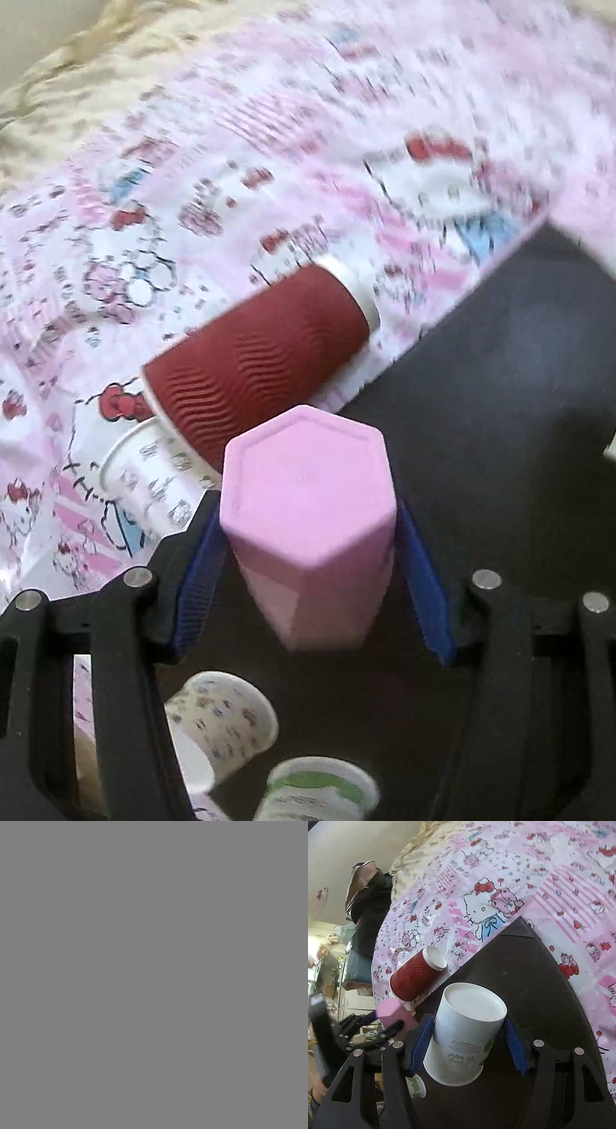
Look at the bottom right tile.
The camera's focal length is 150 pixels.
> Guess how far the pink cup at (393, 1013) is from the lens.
From where the picture was taken, the pink cup at (393, 1013) is about 0.215 meters away.
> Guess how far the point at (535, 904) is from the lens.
From where the picture was taken, the point at (535, 904) is about 0.174 meters away.
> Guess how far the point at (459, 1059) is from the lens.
From where the picture was taken, the point at (459, 1059) is about 0.103 meters away.
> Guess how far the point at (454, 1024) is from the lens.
From where the picture was taken, the point at (454, 1024) is about 0.098 meters away.
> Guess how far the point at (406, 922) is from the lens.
From where the picture was taken, the point at (406, 922) is about 0.498 meters away.
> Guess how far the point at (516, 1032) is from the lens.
From where the picture was taken, the point at (516, 1032) is about 0.086 meters away.
